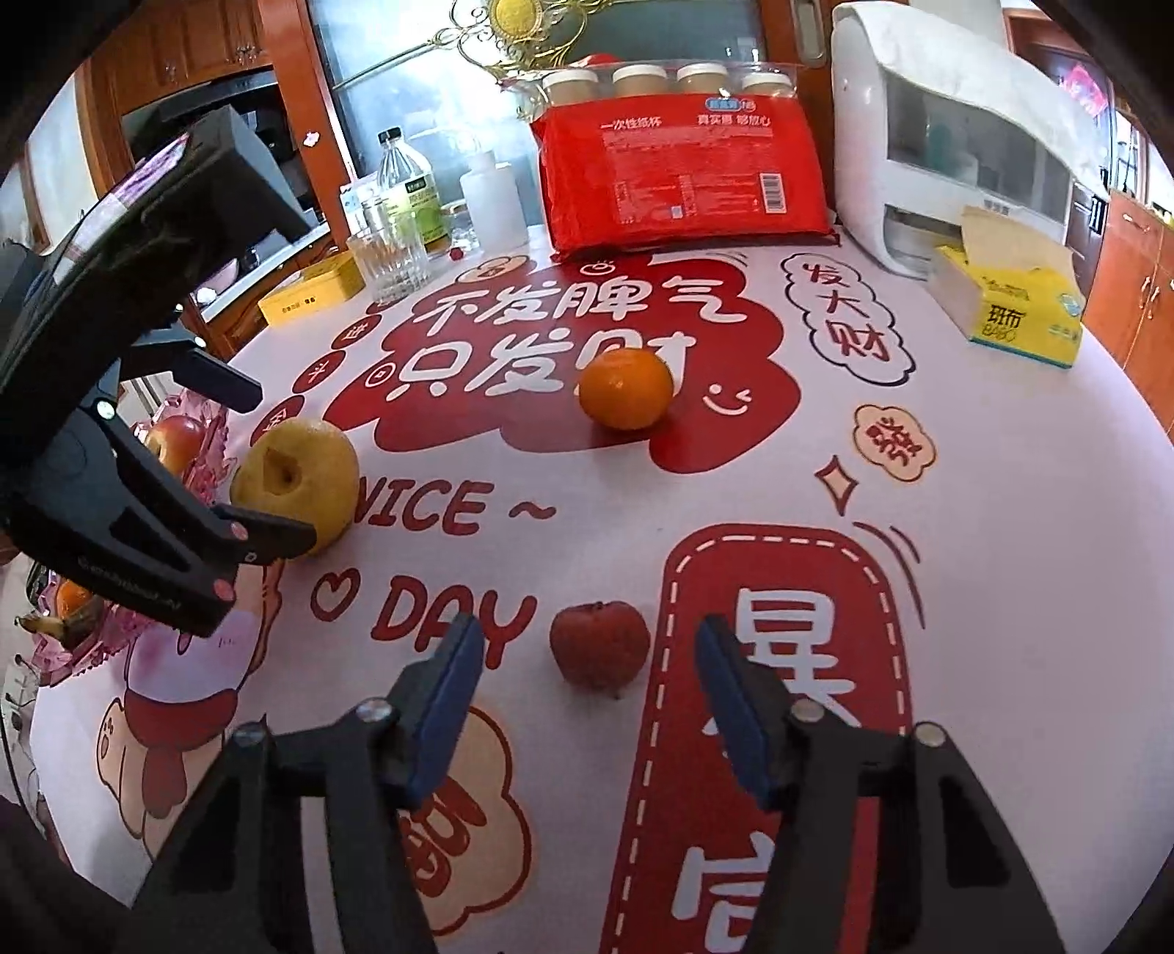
To centre the apple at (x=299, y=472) in the next shot, should the wrist yaw left or right?
Answer: left
Suppose a coordinate system puts the apple at a higher x than the tangerine at (x=625, y=389). Toward which image side, right or left, does x increase?
Answer: left
